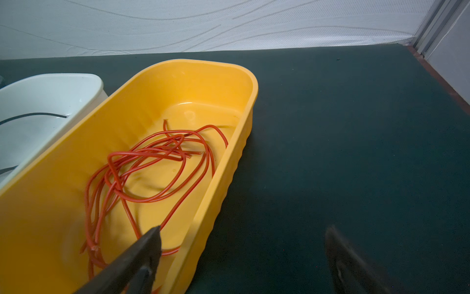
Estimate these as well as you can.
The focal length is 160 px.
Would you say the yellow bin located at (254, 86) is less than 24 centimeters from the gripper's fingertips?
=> Yes.
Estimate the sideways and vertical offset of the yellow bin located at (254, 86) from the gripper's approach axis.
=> 1.4 centimeters to the right, 5.8 centimeters up.
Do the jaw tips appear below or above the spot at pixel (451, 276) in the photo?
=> Above.
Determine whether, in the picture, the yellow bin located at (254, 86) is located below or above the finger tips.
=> Above.
